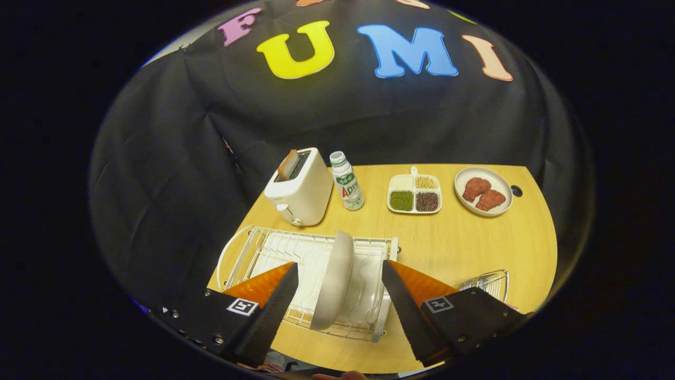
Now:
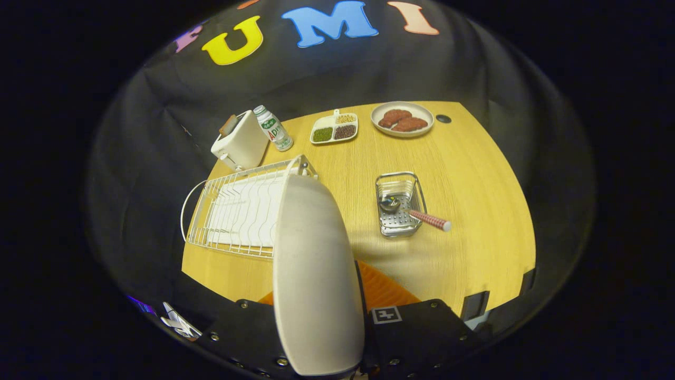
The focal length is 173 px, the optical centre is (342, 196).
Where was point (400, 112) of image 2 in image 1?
[481, 182]
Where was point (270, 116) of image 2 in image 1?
[349, 169]
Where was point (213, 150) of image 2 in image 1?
[268, 193]
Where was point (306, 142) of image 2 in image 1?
[381, 204]
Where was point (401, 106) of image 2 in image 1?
[481, 173]
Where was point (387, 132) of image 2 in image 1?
[470, 208]
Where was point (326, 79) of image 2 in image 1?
[403, 125]
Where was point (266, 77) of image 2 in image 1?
[335, 109]
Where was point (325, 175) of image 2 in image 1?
[406, 253]
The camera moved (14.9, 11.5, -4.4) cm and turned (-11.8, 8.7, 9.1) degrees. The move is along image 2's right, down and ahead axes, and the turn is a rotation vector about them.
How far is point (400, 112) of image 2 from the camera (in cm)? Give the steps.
Same point in image 1: (481, 182)
Lens distortion: too large to triangulate
Depth by eye: about 47.2 cm
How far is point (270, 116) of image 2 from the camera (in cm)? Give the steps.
Same point in image 1: (349, 169)
Lens distortion: too large to triangulate
Depth by eye: about 41.8 cm
